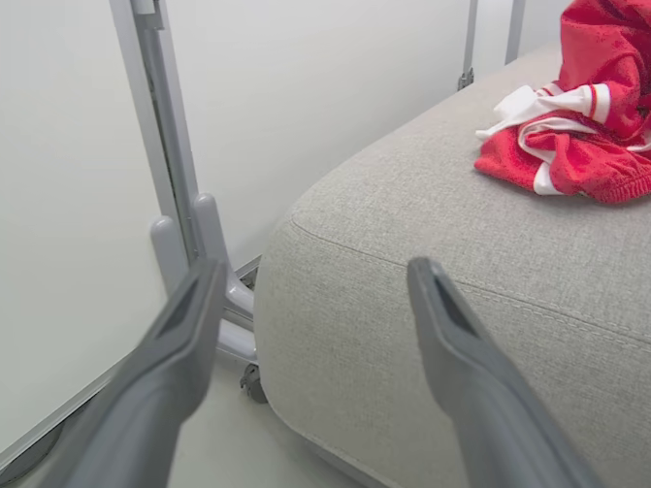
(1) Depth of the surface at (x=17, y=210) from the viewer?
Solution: around 0.478 m
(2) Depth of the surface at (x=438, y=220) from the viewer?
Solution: around 0.366 m
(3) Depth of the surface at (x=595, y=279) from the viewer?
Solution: around 0.295 m
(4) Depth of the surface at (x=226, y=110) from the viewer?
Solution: around 0.685 m
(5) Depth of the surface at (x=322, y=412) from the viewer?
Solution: around 0.439 m
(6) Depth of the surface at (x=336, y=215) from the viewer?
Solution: around 0.409 m
